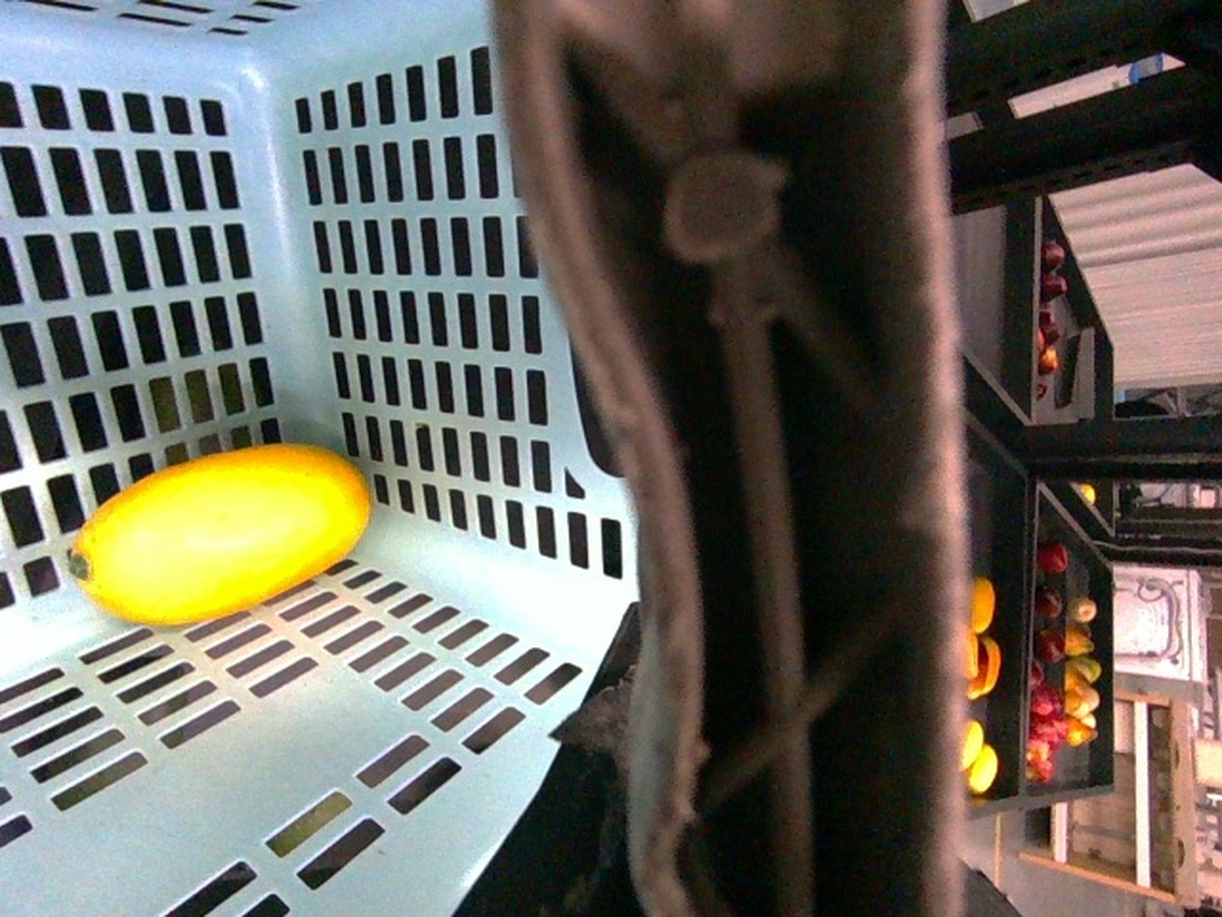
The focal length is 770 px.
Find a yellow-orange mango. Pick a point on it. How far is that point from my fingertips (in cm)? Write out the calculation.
Where the fingertips would meet: pixel (676, 628), depth ≈ 10.2 cm
Yellow-orange mango: pixel (220, 532), depth ≈ 27.3 cm
Ahead = object depth - fingertip depth = 27.3 - 10.2 = 17.1 cm
Right of the fingertips ≈ -14.9 cm
Down from the fingertips ≈ 0.2 cm
Straight-line distance = √(ahead² + right² + down²) = √(17.1² + (-14.9)² + 0.2²) = 22.7 cm
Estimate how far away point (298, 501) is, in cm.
29.4
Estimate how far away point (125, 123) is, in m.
0.257
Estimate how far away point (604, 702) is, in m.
0.087
